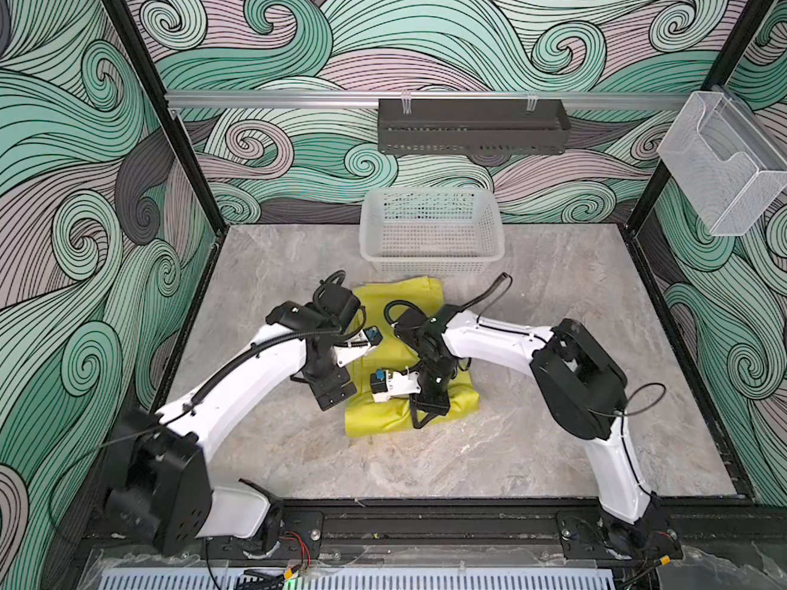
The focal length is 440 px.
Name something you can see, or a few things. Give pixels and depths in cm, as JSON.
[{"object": "white slotted cable duct", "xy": [111, 583], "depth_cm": 71.0}, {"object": "white plastic mesh basket", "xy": [455, 228], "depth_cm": 121.5}]
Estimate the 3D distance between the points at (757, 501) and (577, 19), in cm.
99.1
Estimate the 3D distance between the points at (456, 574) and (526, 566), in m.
0.117
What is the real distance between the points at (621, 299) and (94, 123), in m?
1.182
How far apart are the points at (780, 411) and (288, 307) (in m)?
0.892
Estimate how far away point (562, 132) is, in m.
0.931
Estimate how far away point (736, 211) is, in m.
0.785
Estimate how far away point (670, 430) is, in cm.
87.1
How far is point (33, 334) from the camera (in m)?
0.655
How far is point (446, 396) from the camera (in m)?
0.812
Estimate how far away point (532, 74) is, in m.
0.949
